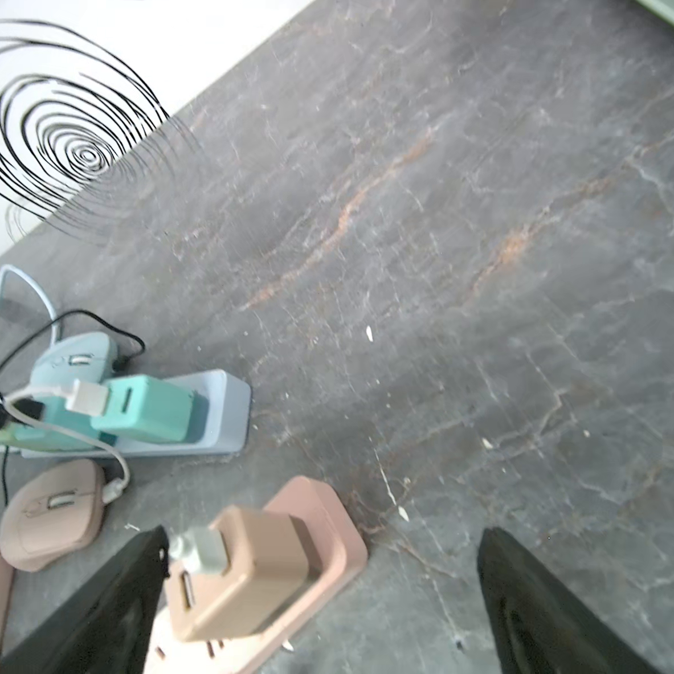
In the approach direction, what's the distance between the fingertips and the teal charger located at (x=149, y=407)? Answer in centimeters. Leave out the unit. 9.4
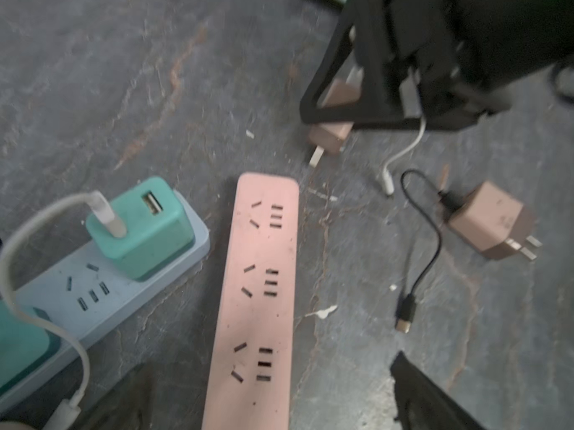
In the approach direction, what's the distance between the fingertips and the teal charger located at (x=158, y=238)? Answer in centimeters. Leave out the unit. 5.5
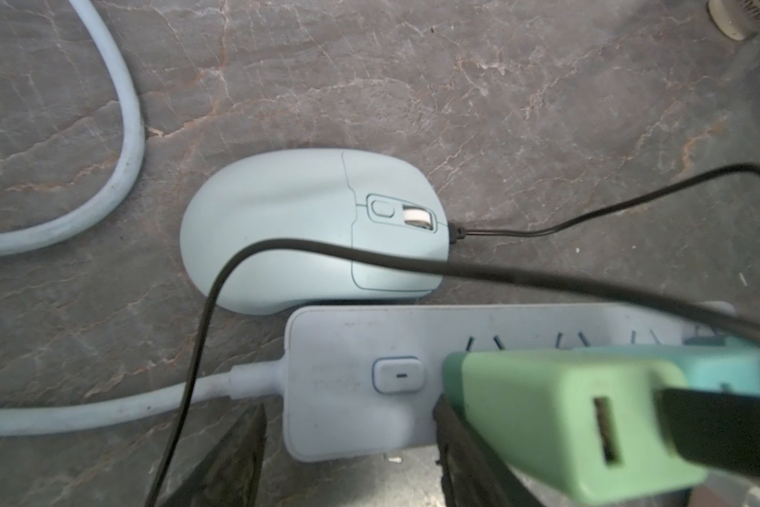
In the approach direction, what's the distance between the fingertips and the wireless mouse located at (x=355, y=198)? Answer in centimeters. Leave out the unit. 3.6
